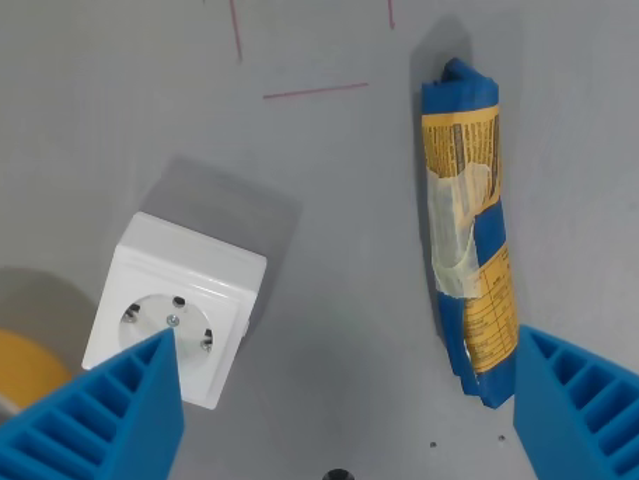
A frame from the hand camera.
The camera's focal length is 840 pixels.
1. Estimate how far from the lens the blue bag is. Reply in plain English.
Roughly 363 mm.
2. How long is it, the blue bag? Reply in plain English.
Roughly 155 mm.
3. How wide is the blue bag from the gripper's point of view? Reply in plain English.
35 mm or so.
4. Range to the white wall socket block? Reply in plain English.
It's roughly 373 mm from the lens.
